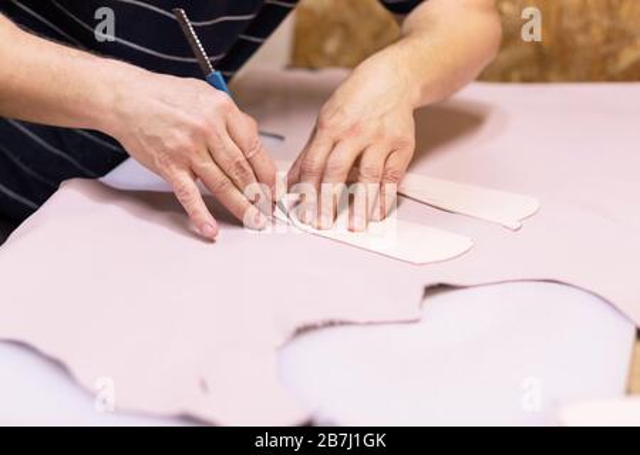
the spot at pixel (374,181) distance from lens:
48.1 inches
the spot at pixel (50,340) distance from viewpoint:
39.8 inches
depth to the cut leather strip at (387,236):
45.4 inches
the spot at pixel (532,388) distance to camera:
38.8 inches
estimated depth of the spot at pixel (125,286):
42.0 inches
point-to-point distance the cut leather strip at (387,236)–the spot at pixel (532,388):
8.9 inches
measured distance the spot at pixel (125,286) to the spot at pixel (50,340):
3.3 inches
